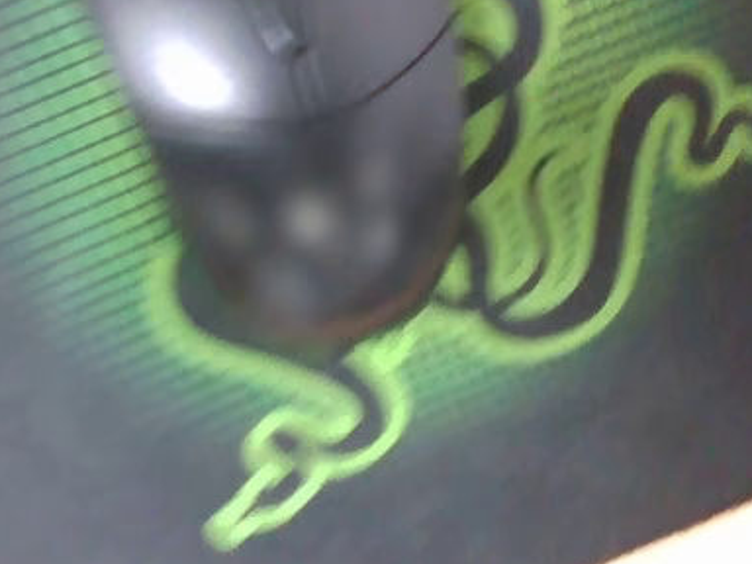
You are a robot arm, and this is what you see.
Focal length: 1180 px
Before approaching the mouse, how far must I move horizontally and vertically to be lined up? Shift it 0.1 in left and 1.3 in up.
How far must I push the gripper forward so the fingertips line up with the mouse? 3.1 in.
